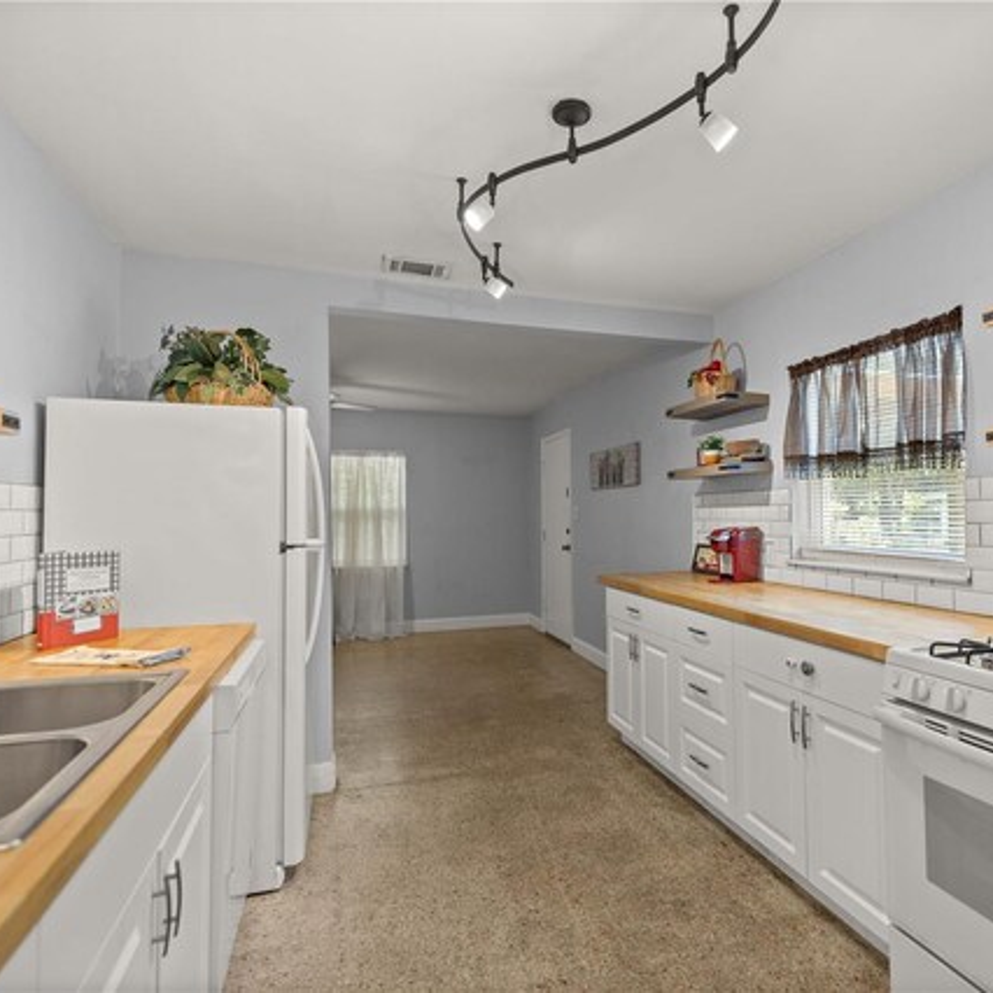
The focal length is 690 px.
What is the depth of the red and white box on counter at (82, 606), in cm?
201.2
